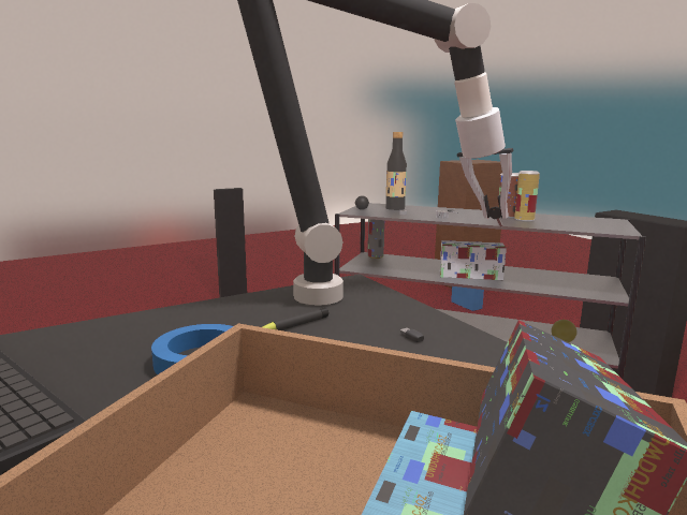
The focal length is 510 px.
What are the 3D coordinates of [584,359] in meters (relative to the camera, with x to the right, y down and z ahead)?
(0.155, 0.066, 0.328)

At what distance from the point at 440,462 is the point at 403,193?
4.168 ft

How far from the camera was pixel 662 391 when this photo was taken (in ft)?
6.767

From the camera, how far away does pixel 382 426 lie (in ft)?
1.572

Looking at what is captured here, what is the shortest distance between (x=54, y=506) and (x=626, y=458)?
1.095ft

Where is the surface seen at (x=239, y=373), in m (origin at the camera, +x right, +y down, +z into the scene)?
(-0.107, 0.120, 0.527)

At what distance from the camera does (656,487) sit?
0.635ft

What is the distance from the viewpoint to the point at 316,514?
0.371 metres

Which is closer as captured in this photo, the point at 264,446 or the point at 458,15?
the point at 264,446

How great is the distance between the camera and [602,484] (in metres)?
0.199

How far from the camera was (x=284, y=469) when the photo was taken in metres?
0.419

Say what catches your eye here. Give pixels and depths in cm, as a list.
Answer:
- marker [298,319]: 71.5 cm

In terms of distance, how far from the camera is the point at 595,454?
0.200 metres

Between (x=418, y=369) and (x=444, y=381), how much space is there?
0.025 metres

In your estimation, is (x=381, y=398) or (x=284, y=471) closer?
(x=284, y=471)

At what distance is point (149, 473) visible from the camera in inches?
16.20

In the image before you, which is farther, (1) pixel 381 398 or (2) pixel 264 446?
(1) pixel 381 398
